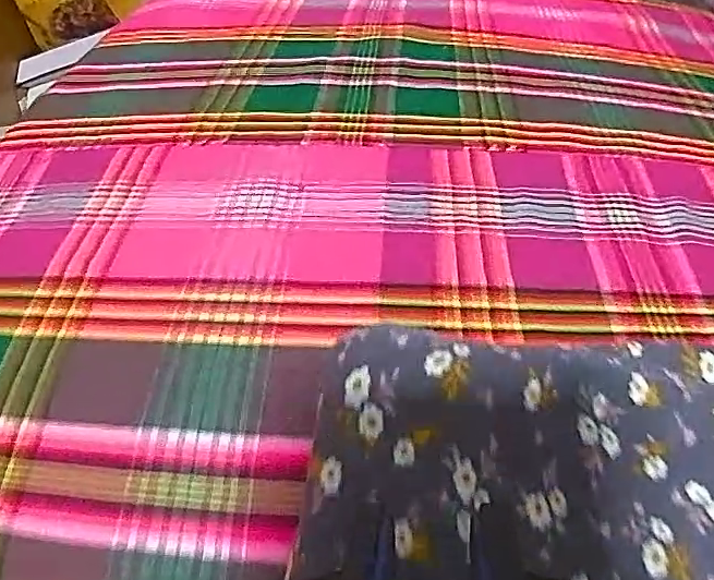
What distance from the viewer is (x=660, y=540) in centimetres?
14.1

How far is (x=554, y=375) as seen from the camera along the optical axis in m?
0.17

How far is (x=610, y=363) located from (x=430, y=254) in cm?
9.9

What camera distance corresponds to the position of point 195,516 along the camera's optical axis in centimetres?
17.6

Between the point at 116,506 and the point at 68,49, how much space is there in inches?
50.36

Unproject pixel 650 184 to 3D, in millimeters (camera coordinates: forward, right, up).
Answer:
(296, 139, 53)

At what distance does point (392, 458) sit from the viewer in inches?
6.07

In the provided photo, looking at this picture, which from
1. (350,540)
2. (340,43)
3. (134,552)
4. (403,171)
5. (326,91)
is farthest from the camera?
(340,43)

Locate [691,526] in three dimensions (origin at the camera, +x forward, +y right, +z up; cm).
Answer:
(14.3, 8.2, -5.8)

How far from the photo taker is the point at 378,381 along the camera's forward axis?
16.4 cm

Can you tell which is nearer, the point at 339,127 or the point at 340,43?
the point at 339,127

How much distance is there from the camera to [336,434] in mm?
157

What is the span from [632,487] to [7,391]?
20.1cm

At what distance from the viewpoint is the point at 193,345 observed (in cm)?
22.3

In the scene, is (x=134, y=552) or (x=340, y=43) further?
(x=340, y=43)

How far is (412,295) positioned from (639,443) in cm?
10.4

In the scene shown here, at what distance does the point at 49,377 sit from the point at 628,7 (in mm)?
538

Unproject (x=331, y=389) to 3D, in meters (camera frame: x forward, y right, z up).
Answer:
(0.168, -0.006, -0.025)

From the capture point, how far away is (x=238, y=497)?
7.09 inches

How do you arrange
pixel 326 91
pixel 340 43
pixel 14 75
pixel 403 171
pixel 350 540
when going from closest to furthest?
pixel 350 540, pixel 403 171, pixel 326 91, pixel 340 43, pixel 14 75

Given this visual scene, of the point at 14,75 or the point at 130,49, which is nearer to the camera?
the point at 130,49

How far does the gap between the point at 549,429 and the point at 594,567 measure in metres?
0.04

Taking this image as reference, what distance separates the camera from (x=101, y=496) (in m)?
0.18
